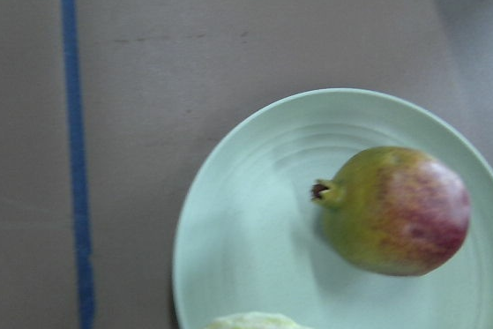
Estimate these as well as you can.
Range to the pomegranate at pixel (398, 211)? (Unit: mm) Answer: Maybe 209 millimetres.
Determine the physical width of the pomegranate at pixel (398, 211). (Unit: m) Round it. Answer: It measures about 0.08 metres.
